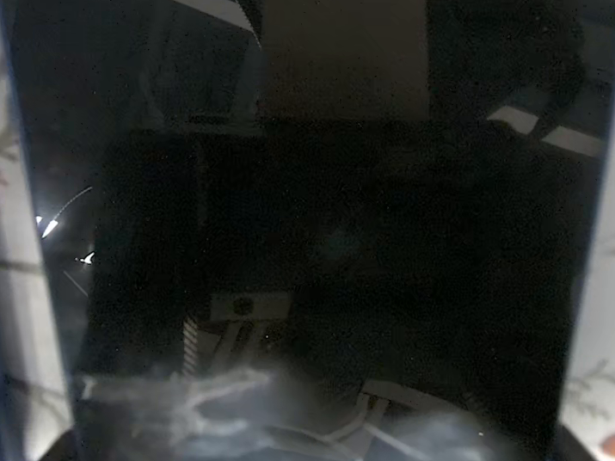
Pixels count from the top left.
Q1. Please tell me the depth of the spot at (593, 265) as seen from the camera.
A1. 8.5 centimeters

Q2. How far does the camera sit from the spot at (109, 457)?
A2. 8.3 centimeters

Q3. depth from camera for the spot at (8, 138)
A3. 7.6 centimeters

